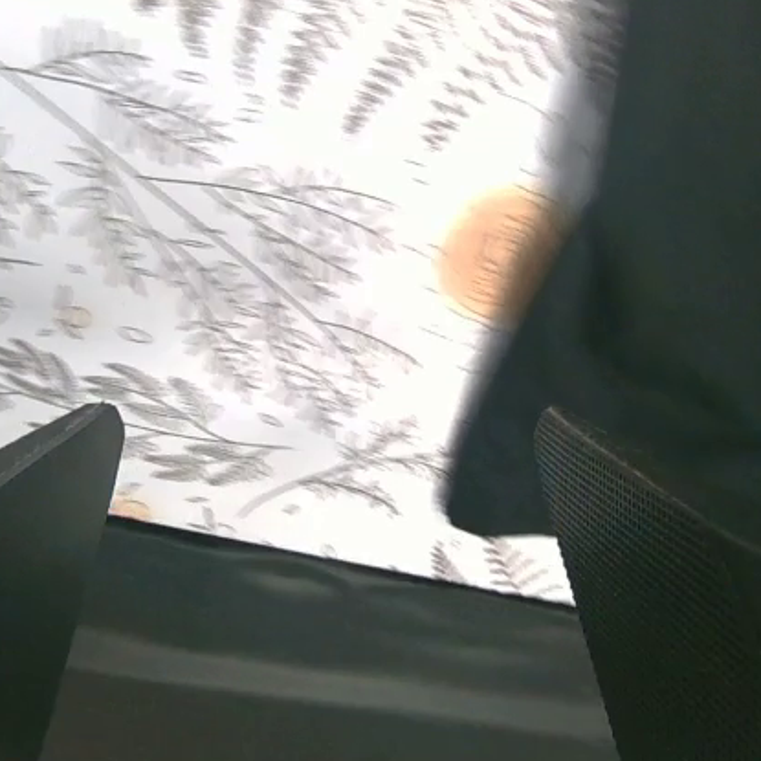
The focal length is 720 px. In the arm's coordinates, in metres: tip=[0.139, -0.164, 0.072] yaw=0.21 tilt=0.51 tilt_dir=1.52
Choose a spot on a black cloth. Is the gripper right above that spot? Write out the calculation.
Black cloth: pixel (728, 318)
Going straight down, the gripper lands at: (294, 322)
Offset right in the picture: about 0.126 m
Offset up in the picture: about 0.001 m
Picture right, in the arm's axes = (cos(yaw), sin(yaw)) = (cos(0.21), sin(0.21)) = (0.978, 0.208)
Picture up, in the arm's axes = (-sin(yaw), cos(yaw)) = (-0.208, 0.978)
Move = offset right * picture right + offset up * picture up = 0.126 * (0.978, 0.208) + 0.001 * (-0.208, 0.978) = (0.123, 0.027) m
Goal = tip + move = (0.139, -0.164) + (0.123, 0.027) = (0.262, -0.137) m
Distance to move = sqrt(0.123^2 + 0.027^2) = 0.126 m
Lined up (within 0.02 m)? 0.126 >= 0.02, so no
